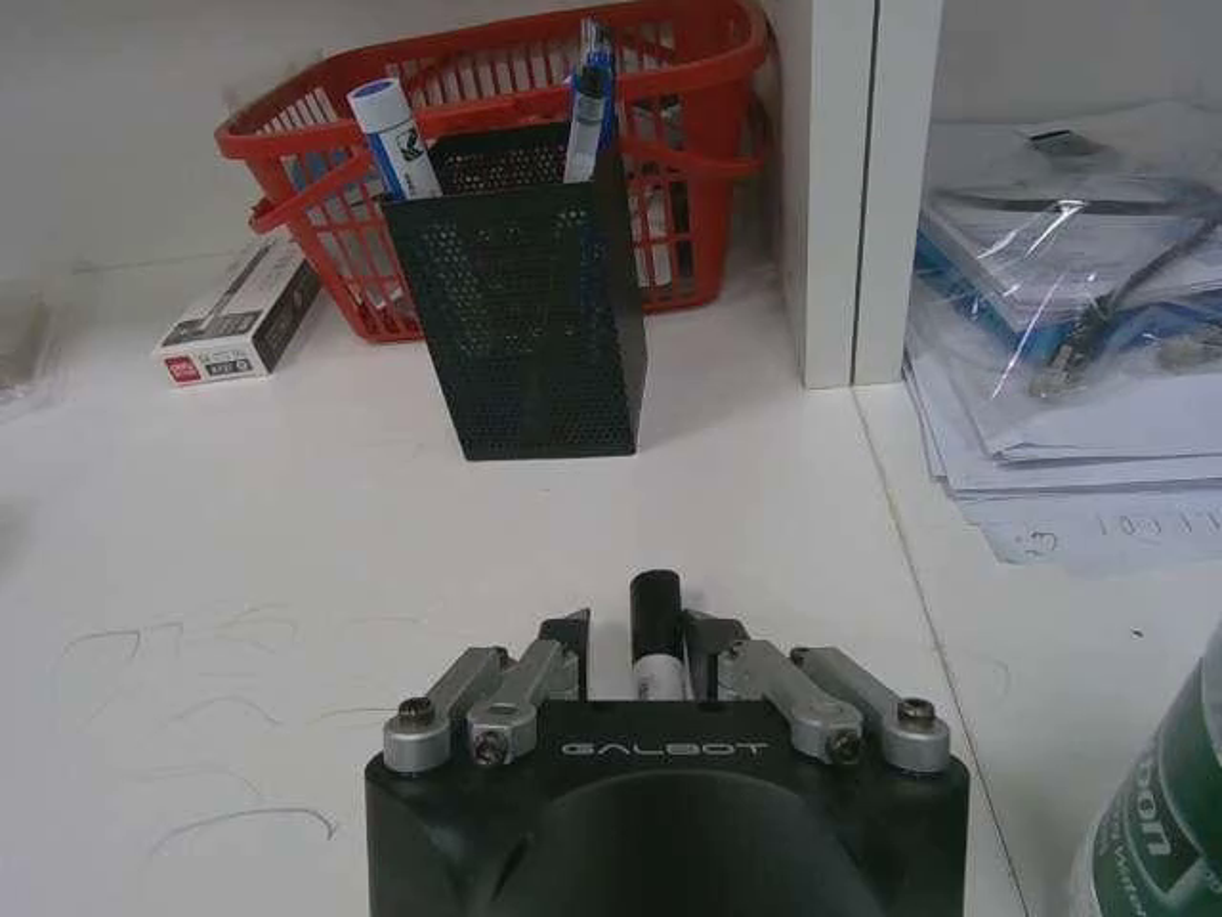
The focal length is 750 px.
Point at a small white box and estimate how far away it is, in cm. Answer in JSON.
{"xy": [241, 308], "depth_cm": 41.2}
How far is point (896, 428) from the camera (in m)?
0.287
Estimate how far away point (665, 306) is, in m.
0.378
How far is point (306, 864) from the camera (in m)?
0.193
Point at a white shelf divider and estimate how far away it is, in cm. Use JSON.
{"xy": [850, 182], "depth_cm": 25.7}
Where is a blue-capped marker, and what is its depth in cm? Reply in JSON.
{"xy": [392, 140], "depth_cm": 23.2}
